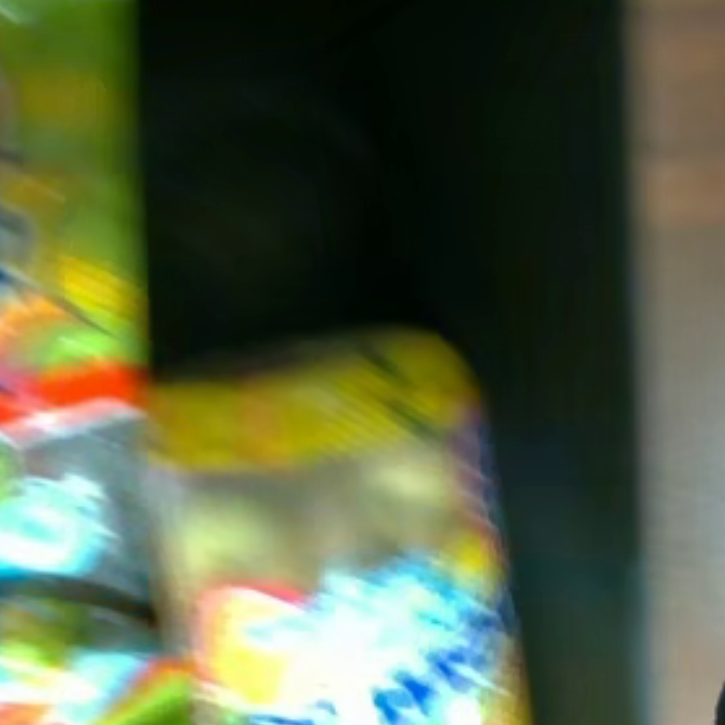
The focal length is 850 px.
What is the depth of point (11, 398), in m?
0.12
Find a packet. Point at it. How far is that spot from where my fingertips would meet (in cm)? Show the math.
Where the fingertips would meet: at (311, 692), depth ≈ 9.5 cm
Packet: at (333, 562), depth ≈ 11.6 cm
Ahead = object depth − fingertip depth = 11.6 − 9.5 = 2.1 cm
Right of the fingertips ≈ 0.3 cm
Down from the fingertips ≈ -1.0 cm
Distance = √(ahead² + right² + down²) = √(2.1² + 0.3² + (-1.0)²) = 2.3 cm
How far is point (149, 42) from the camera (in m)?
0.15
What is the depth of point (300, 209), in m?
0.17
